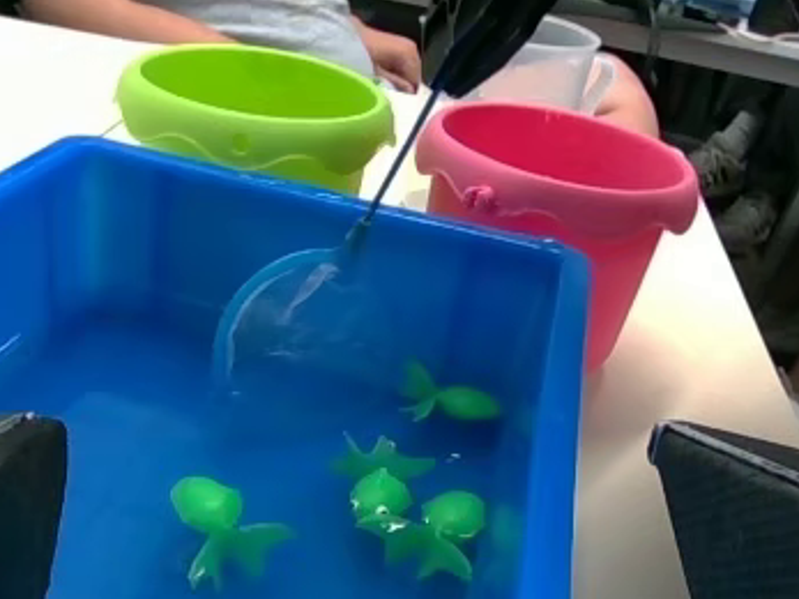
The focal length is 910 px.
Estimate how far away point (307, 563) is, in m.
0.257
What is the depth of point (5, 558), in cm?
7.6
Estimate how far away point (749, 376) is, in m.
0.427
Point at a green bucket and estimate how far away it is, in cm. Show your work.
Pixel: (300, 139)
Opposite edges: (121, 80), (391, 137)
Span in pixels = √((391 − 121)² + (137 − 80)²) = 276 px
Actual span ≈ 10.9 cm
Distance = focal length × actual span / span in pixels = 910 × 10.9 / 276 = 35.9 cm
